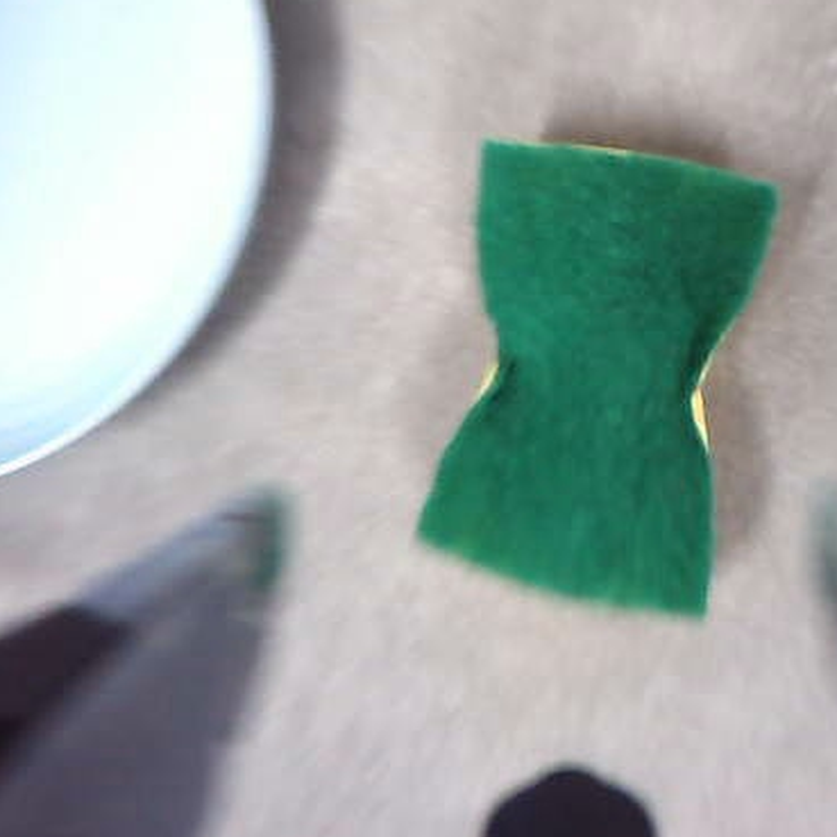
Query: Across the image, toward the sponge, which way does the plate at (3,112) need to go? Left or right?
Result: Right.
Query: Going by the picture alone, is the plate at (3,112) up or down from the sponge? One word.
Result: Up.
